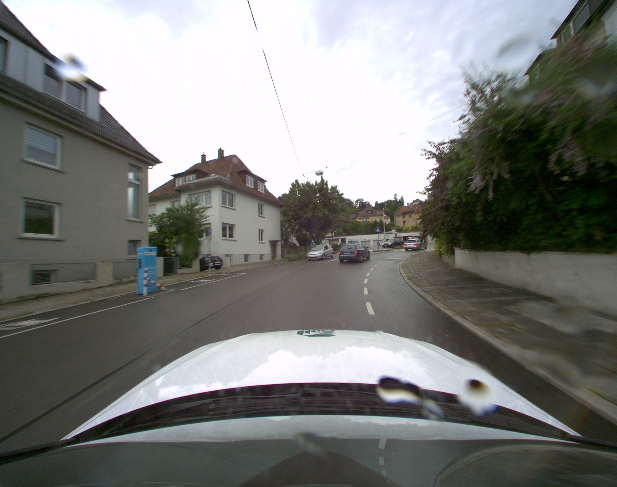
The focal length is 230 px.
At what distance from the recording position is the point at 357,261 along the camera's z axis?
17.6 meters

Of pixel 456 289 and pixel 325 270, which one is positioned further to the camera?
pixel 325 270

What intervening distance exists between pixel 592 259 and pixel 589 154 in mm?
2015

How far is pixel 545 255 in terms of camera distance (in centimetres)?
532

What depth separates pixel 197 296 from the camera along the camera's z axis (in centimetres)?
741

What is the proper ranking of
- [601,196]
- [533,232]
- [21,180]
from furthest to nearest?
[21,180], [533,232], [601,196]

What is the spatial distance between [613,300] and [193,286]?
1209 centimetres

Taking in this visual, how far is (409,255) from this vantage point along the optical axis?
2060cm

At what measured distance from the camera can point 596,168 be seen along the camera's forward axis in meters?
3.73

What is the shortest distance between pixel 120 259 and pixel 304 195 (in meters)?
21.1

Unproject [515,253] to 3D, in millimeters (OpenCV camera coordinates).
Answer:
(5481, 304, 6236)

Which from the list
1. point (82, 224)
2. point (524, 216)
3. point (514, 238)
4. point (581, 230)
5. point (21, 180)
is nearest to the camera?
point (581, 230)

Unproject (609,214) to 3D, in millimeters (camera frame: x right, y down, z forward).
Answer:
(5032, -456, 3911)

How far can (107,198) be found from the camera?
1200 cm

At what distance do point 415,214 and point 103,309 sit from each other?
37.5ft

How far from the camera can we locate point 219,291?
26.9 feet

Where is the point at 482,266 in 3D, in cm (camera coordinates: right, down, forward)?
(591, 85, 804)

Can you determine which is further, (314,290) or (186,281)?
(186,281)

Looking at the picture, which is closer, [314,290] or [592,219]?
[592,219]

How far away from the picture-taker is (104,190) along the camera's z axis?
11883mm

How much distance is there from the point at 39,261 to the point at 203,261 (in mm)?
6864

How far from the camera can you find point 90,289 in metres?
10.2

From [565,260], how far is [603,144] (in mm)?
2567
